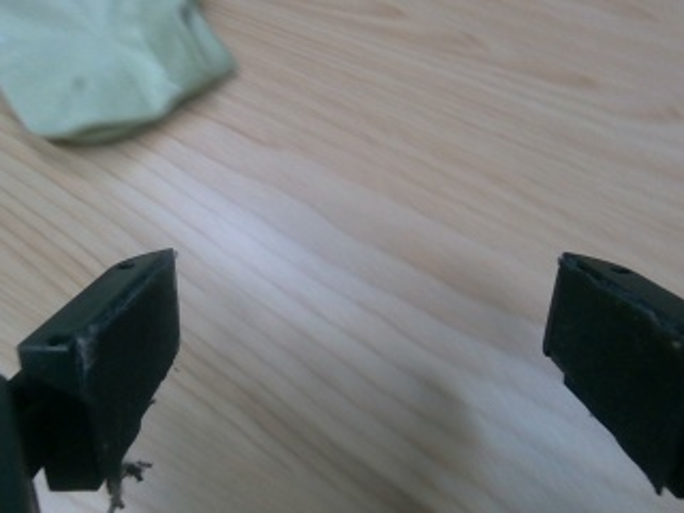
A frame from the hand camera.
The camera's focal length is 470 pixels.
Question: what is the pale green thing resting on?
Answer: a light wooden surface

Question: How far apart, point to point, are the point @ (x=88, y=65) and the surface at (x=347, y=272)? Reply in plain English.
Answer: The surface at (x=347, y=272) lies at a distance from the point @ (x=88, y=65) of about 0.132 m.

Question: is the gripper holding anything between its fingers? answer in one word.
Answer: no

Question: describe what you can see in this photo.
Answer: a light wood surface with visible grain fills most of the view, with a soft shine across it. a pale green, cloth-like item lies in the top left corner. two dark gripper fingers come in from the lower left and right, with some fuzzy debris stuck near the left one.

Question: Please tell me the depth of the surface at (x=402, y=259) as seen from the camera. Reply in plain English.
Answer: The z-distance from the camera to the surface at (x=402, y=259) is 0.147 m.

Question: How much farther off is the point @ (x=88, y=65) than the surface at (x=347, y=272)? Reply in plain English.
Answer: The camera's distance to the point @ (x=88, y=65) is greater than its distance to the surface at (x=347, y=272) by 0.032 m.

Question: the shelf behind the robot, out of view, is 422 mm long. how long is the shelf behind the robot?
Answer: 422 mm

